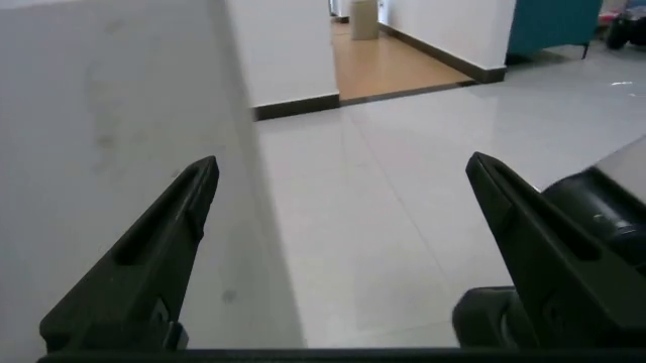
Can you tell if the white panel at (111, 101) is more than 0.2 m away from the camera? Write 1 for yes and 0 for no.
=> 1
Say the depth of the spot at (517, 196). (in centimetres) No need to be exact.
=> I'd estimate 10 cm.
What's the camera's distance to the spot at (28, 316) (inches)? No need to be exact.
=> I'd say 14 in.
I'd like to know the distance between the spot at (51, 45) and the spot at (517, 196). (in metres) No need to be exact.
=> Estimated: 0.33 m.
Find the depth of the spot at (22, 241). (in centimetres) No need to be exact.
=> 31 cm, roughly.
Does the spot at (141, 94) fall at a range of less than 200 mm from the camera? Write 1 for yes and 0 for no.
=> 0
